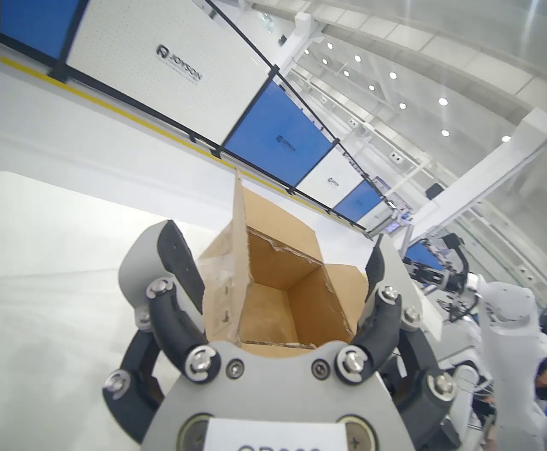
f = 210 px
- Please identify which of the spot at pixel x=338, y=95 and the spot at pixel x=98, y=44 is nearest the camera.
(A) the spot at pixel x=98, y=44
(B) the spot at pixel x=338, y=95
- A
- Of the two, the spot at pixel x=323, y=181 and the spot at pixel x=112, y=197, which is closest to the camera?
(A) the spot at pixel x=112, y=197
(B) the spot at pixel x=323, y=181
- A
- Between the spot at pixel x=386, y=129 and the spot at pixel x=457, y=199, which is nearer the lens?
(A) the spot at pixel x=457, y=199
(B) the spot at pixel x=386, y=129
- A
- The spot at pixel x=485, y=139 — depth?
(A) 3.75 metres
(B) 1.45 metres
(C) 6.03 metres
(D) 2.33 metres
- C
